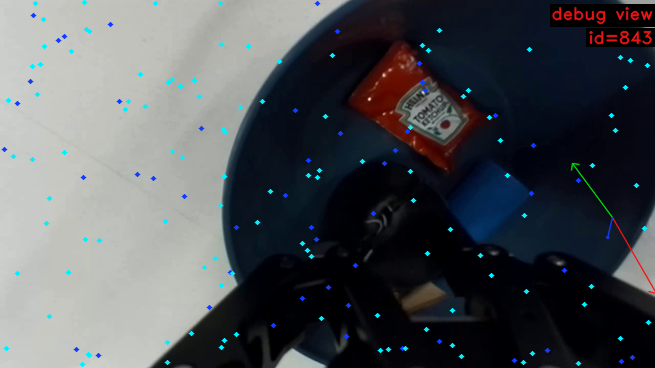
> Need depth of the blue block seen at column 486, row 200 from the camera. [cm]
19.0
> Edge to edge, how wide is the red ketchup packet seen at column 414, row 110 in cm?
3.1
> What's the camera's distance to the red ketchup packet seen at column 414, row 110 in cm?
17.6
